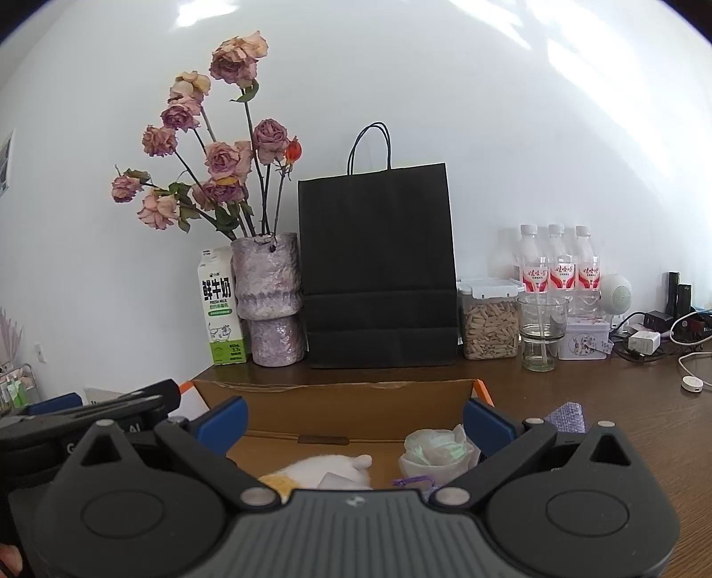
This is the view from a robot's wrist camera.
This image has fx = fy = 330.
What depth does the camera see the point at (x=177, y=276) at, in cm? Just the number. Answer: 71.8
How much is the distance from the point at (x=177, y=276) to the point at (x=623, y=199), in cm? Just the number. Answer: 104.2
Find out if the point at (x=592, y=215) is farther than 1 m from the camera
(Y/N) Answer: N
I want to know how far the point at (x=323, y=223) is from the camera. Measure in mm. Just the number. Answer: 533
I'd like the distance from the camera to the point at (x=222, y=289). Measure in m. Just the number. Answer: 0.603
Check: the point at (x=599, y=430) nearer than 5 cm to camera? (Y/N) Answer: N
